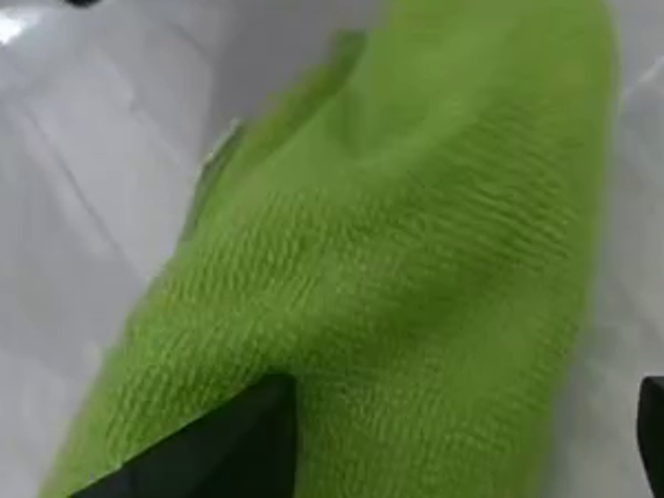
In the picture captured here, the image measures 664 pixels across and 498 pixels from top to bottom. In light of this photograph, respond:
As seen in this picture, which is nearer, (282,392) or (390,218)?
(282,392)

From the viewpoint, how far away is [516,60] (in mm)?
131

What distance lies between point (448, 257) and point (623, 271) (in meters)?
0.06

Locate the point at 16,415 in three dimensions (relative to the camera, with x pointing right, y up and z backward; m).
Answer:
(-0.093, -0.050, -0.222)

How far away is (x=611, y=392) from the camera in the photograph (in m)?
0.14

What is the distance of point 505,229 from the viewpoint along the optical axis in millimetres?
125

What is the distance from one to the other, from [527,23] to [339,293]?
6.4cm

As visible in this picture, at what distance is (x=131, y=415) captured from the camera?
107 mm

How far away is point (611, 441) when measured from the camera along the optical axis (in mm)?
137

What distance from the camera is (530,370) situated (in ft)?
0.41

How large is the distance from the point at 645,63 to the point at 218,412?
0.485 ft

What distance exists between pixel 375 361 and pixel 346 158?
0.04 meters

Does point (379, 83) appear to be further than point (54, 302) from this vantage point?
No

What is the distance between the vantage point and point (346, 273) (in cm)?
11.6

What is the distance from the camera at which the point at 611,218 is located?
0.16 metres

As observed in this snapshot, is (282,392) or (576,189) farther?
(576,189)

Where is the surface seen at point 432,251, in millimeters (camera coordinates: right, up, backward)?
(17, 0, -120)

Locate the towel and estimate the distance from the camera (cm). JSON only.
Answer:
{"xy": [408, 266], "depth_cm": 11.8}
